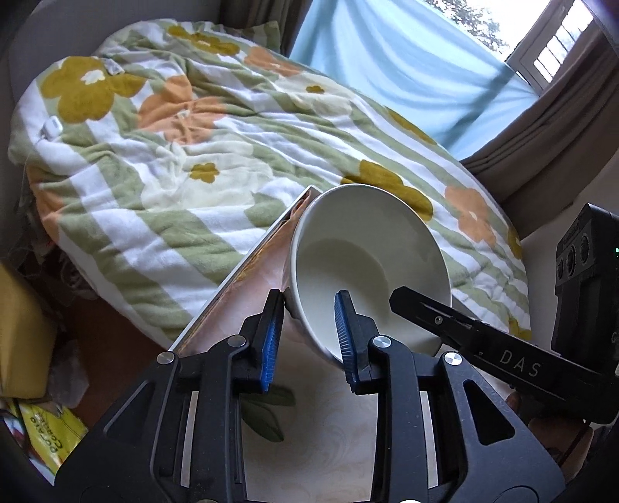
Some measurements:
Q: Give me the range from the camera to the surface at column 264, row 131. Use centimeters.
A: 56 cm
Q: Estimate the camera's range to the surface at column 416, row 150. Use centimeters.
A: 78 cm
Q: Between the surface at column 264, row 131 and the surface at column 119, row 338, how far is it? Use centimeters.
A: 83 cm
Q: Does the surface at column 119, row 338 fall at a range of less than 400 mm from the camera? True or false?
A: false
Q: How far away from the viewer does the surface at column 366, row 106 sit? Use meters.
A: 0.75 m
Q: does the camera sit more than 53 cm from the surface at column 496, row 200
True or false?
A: true
